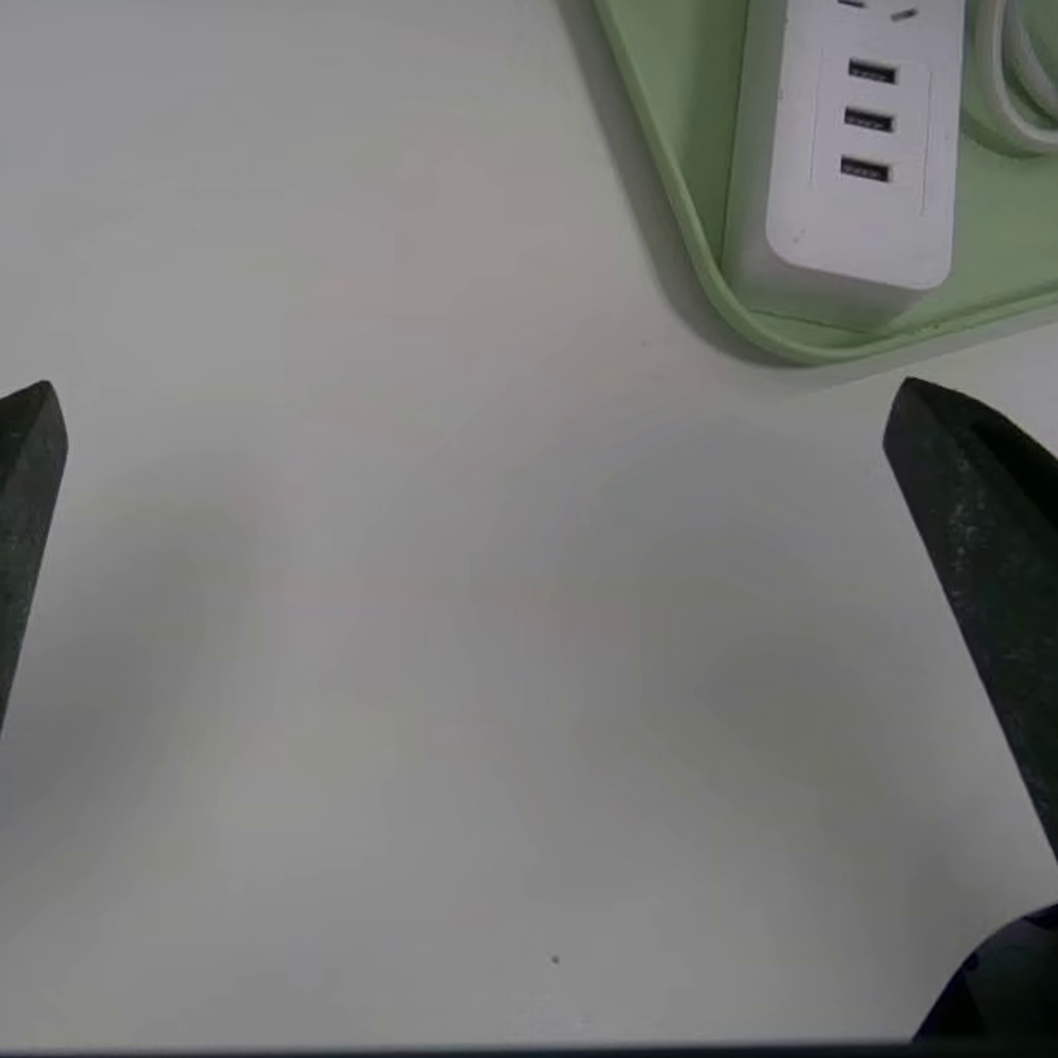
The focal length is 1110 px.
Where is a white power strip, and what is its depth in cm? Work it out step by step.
Position in the image: (853, 29)
Opposite edges: (743, 74), (960, 92)
Size in pixels = sqrt((960 - 743)**2 + (92 - 74)**2) = 218 px
True size ~ 5.4 cm
Depth = focal length * true size / size in pixels = 1110 * 5.4 / 218 = 27.5 cm
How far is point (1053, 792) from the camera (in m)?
0.094
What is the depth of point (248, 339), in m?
0.291
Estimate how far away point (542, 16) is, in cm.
31.9
